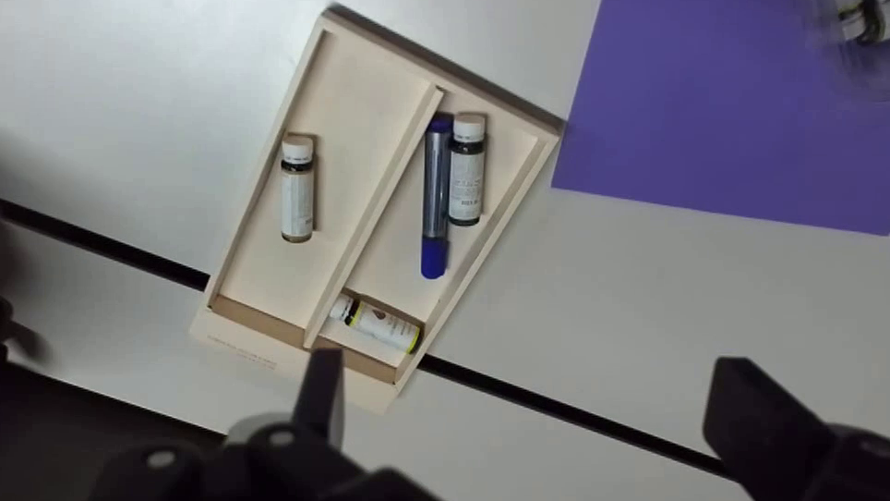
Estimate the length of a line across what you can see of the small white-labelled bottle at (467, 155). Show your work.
Physical size ~ 8.0 cm
Opposite edges: (463, 226), (470, 113)
Size in the image = sqrt((470 - 463)**2 + (226 - 113)**2) = 113 px
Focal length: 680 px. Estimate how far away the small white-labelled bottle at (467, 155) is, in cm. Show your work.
Depth = focal length * physical size / size in the image = 680 * 8.0 / 113 = 48.1 cm
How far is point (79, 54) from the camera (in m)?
0.476
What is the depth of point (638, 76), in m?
0.462
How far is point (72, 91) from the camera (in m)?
0.490
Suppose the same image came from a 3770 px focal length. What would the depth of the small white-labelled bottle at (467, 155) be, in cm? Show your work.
Depth = focal length * physical size / size in the image = 3770 * 8.0 / 113 = 266.9 cm
